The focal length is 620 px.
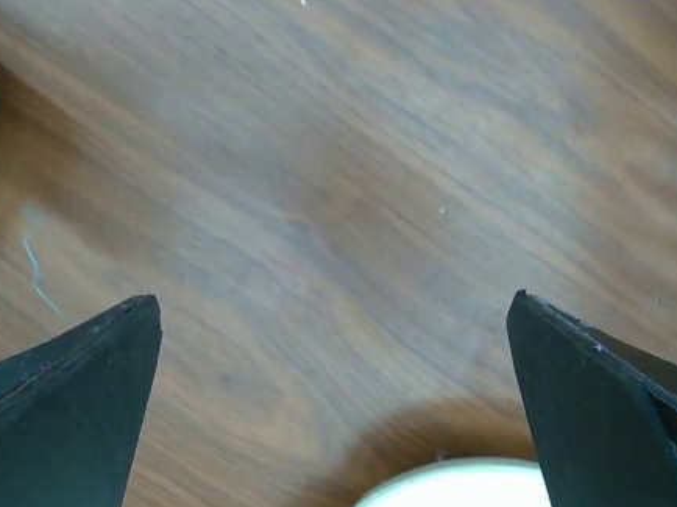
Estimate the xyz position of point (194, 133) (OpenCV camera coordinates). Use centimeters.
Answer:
(-6.7, -5.6, 28.3)

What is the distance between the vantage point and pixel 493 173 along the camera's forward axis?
27.8 centimetres

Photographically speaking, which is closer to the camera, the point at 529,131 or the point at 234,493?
the point at 529,131

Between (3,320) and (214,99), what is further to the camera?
(3,320)

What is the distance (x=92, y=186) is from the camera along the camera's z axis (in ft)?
0.951

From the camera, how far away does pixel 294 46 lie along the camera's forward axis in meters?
0.272

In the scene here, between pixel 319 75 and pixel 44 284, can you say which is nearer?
pixel 319 75

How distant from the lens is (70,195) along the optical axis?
11.47 inches

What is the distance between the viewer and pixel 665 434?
0.079 meters

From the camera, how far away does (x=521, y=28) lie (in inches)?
10.45

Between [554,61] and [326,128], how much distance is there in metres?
0.105

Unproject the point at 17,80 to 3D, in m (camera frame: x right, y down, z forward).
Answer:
(-0.150, -0.081, 0.282)

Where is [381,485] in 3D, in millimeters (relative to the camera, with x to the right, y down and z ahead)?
(20, 106, 283)

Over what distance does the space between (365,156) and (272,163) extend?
4.3cm

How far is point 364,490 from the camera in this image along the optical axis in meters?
0.312

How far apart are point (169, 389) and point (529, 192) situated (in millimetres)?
198

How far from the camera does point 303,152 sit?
0.923ft

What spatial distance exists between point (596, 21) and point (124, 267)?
24.4 centimetres

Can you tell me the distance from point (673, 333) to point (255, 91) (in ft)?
0.737

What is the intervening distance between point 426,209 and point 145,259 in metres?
0.136

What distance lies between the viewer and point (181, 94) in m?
0.279
